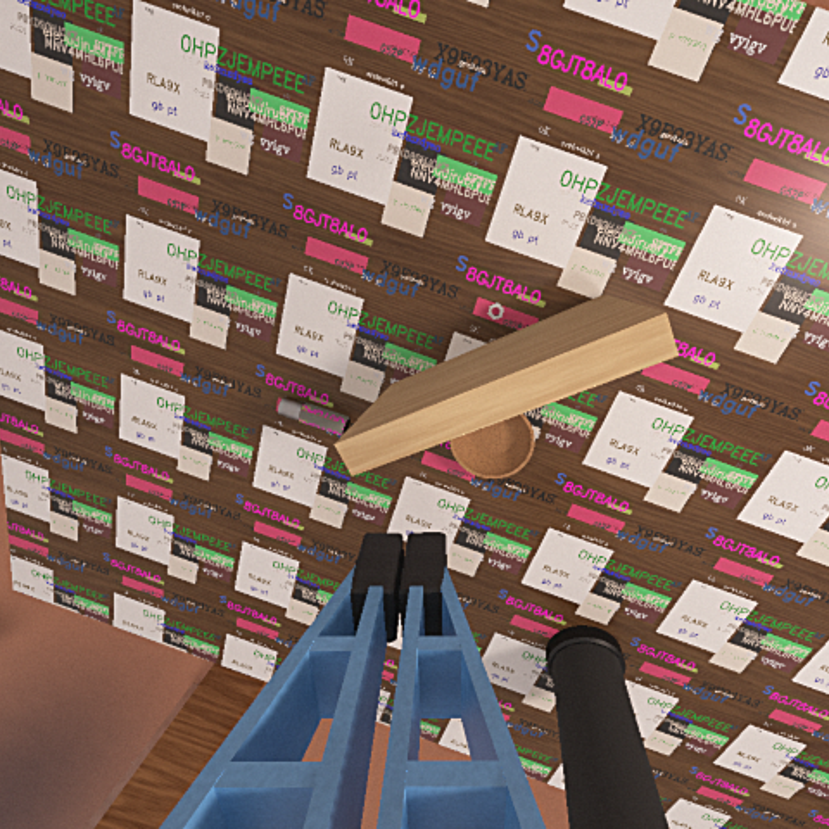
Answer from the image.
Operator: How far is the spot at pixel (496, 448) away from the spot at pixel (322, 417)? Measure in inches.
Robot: 7.1
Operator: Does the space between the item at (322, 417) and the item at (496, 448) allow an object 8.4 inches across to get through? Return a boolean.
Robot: False
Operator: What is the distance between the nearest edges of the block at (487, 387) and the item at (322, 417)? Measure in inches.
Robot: 2.1
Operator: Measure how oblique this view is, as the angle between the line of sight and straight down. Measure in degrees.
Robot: 23
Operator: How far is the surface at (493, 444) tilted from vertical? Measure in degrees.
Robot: 89
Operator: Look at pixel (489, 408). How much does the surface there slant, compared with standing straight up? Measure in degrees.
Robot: 90
